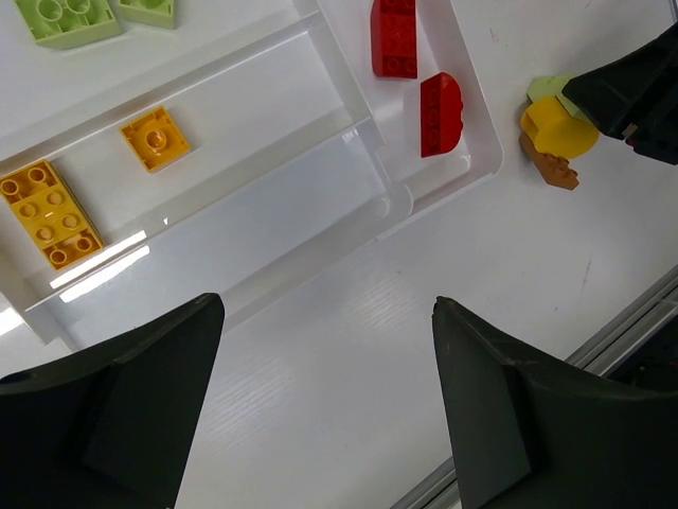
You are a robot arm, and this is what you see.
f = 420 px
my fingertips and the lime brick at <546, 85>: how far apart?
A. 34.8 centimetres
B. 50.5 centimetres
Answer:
A
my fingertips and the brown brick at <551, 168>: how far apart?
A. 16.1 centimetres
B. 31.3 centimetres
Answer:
B
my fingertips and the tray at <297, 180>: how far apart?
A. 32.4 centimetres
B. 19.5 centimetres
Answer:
B
